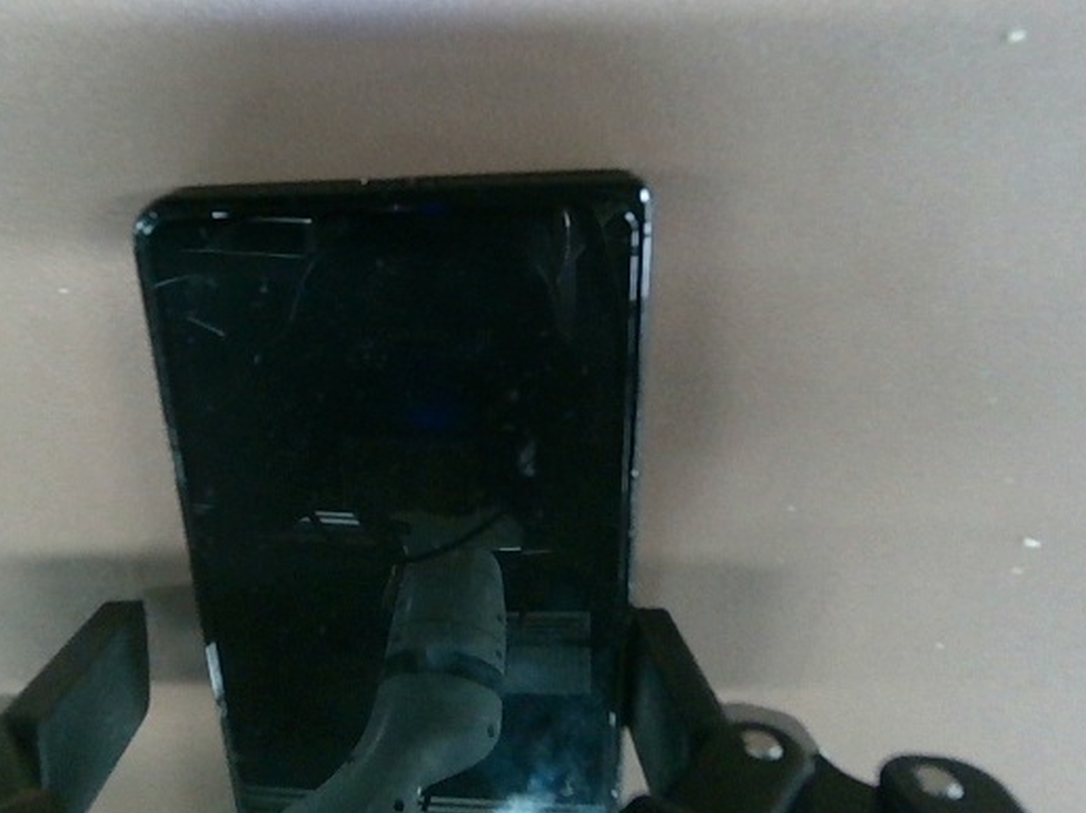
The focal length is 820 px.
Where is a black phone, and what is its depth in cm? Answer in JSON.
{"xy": [398, 360], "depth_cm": 11.6}
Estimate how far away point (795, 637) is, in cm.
14.7
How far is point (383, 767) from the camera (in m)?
0.113
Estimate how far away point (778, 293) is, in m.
0.123
